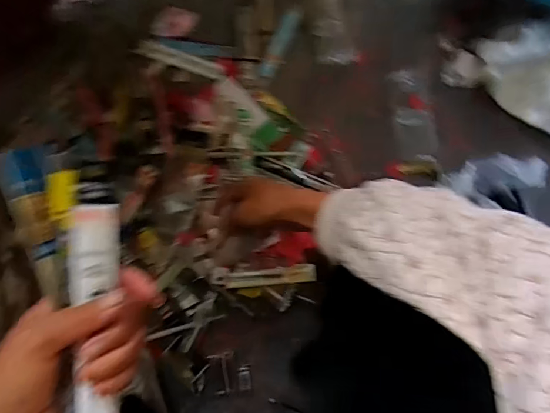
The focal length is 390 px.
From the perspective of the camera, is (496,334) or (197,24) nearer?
(496,334)

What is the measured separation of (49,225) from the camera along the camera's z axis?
0.794 ft

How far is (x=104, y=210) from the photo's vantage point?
252 millimetres

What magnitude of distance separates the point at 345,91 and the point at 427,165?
0.609ft

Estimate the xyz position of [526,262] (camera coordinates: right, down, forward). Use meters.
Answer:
(0.137, 0.030, 0.210)

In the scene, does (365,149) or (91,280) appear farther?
(365,149)

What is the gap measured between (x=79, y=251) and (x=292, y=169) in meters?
0.436

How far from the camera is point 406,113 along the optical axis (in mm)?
645

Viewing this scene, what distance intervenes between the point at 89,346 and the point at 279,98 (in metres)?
0.529

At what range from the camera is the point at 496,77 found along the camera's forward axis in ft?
2.107

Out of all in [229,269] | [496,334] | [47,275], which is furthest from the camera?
[229,269]

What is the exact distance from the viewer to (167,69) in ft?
2.268

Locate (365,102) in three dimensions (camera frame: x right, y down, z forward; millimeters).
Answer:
(151, -174, 644)

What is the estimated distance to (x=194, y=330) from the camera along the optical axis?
632 mm

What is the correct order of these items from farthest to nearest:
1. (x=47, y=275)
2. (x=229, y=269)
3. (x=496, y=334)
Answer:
1. (x=229, y=269)
2. (x=47, y=275)
3. (x=496, y=334)

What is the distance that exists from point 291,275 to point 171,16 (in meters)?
0.507

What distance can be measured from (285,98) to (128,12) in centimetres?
36.9

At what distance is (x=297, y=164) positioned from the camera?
65.3 cm

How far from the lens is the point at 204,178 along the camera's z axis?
65.0 cm

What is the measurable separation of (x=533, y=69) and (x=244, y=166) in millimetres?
499

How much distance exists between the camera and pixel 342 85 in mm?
656

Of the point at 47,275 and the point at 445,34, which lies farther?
the point at 445,34

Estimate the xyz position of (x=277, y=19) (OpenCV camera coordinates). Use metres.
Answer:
(0.004, -0.330, 0.679)
